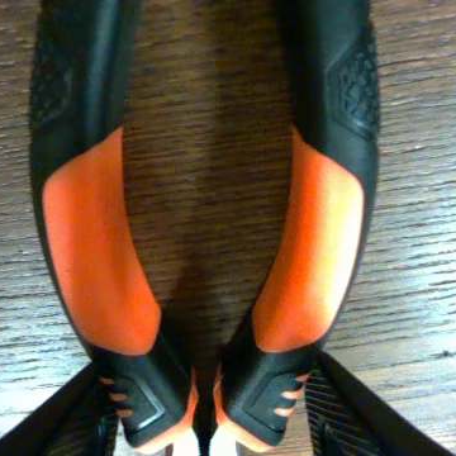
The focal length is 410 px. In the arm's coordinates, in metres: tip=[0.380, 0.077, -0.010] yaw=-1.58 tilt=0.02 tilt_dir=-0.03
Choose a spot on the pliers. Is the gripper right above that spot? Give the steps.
Pliers: at (143, 373)
Where the gripper would land: (212, 374)
Error right in the image ≈ -0.012 m
Error up in the image ≈ 0.017 m
Image right, in the arm's axes = (cos(yaw), sin(yaw)) = (cos(-1.58), sin(-1.58)) = (-0.009, -1.000)
Image up, in the arm's axes = (-sin(yaw), cos(yaw)) = (1.000, -0.009)
Move = error right * image right + error up * image up = -0.012 * (-0.009, -1.000) + 0.017 * (1.000, -0.009) = (0.017, 0.012) m
New position = tip + move = (0.380, 0.077) + (0.017, 0.012) = (0.397, 0.089) m
Length of the move = sqrt(0.017^2 + 0.012^2) = 0.021 m
Lined up (within 0.02 m)? 0.021 >= 0.02, so no
